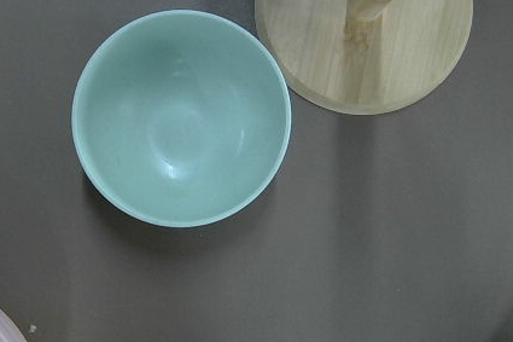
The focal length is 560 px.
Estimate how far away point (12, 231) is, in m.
0.399
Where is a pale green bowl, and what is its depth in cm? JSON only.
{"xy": [182, 117], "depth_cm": 39.1}
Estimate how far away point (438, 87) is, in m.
0.392
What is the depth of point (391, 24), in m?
0.387
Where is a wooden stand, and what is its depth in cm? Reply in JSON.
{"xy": [366, 10], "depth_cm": 36.8}
